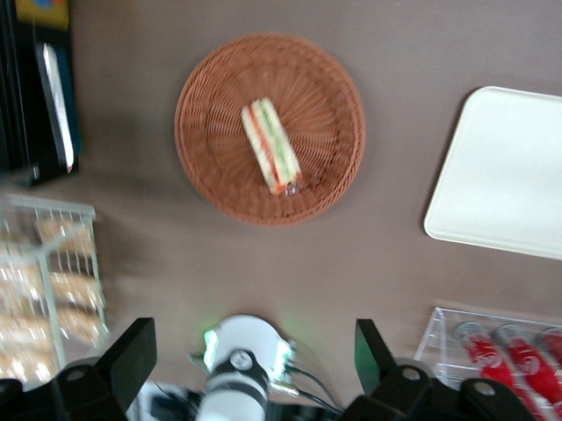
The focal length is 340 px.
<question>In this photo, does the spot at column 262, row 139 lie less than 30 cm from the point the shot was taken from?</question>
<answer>no</answer>
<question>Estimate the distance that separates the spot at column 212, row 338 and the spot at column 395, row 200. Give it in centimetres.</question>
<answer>46.0 cm</answer>
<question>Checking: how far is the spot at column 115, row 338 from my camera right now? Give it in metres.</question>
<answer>0.797 m</answer>
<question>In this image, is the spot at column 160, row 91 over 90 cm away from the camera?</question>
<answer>no</answer>
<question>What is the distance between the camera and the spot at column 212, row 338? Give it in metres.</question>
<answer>0.710 m</answer>
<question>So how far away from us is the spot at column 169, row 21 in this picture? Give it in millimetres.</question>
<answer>518 mm</answer>
